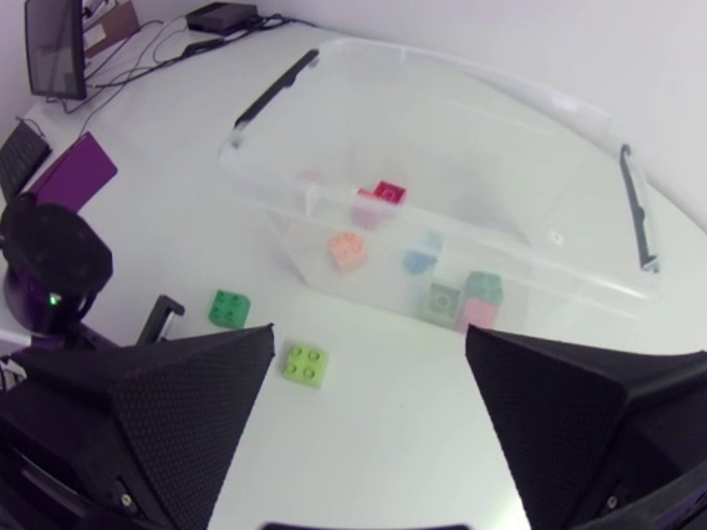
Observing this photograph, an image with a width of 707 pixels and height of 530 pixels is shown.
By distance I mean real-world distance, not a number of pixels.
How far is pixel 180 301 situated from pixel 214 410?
0.983 ft

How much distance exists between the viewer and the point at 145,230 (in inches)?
14.77

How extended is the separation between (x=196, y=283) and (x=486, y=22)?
60.7 centimetres

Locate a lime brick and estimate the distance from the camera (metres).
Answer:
(305,362), 0.277 metres

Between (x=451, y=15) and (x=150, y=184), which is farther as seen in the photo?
(x=451, y=15)

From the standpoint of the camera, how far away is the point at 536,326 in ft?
0.746

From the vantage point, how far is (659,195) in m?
0.396

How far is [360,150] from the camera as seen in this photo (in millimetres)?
343

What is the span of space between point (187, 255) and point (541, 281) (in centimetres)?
35.3

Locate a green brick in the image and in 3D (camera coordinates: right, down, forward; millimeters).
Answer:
(230, 308), at (-117, 42, 303)

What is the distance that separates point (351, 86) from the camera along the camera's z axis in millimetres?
284

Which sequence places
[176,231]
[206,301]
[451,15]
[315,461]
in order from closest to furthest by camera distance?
[315,461] → [206,301] → [176,231] → [451,15]

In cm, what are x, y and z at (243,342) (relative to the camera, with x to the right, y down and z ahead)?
(-3.0, 2.1, 8.7)

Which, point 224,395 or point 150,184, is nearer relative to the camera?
point 224,395

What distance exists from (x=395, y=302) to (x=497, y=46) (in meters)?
0.503

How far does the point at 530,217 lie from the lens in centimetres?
32.8

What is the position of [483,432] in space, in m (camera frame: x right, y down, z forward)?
(0.114, 0.152, 0.257)

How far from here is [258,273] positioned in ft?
1.124

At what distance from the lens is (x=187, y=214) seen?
1.263ft
